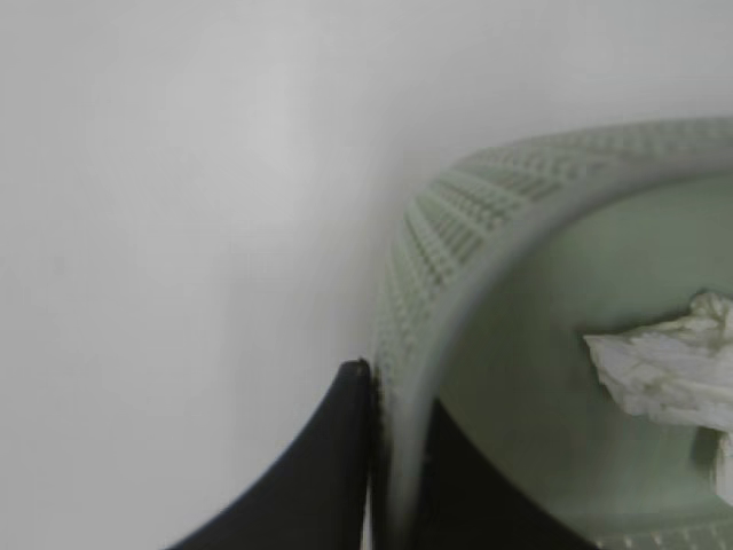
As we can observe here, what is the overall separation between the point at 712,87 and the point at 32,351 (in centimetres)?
22.6

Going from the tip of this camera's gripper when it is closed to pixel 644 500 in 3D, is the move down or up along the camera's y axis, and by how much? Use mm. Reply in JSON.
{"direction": "down", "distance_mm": 43}

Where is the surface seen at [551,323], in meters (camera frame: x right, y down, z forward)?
(0.052, 0.019, 0.160)

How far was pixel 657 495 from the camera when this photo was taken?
17.5cm

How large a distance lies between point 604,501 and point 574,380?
0.132 ft

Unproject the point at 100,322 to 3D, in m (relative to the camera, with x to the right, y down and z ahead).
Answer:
(-0.083, 0.021, 0.177)

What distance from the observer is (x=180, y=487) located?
0.642ft

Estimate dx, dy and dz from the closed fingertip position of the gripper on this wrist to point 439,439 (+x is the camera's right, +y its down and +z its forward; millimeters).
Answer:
(9, -4, -34)

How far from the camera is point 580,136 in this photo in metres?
0.17

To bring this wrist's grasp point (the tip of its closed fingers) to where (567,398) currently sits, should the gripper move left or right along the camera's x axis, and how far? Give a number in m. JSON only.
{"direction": "right", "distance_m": 0.057}

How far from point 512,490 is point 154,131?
13.7 cm

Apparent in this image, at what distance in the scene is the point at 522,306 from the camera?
0.512ft

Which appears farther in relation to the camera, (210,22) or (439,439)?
(210,22)

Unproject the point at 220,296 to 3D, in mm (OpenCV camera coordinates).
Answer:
(-46, 13, 178)

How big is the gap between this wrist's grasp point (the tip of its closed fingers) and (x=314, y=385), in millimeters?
73

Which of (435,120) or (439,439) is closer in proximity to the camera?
(439,439)

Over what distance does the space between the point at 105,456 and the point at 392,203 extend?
0.418 ft

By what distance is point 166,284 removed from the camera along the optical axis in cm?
17.6

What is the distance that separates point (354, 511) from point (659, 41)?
164 mm

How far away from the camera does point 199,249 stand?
0.570ft

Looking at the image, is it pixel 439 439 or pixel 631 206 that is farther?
pixel 631 206

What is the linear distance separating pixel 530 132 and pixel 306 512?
0.453 feet

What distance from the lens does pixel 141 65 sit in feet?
0.52

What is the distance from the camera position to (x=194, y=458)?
0.634 ft

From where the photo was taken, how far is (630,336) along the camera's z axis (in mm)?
160
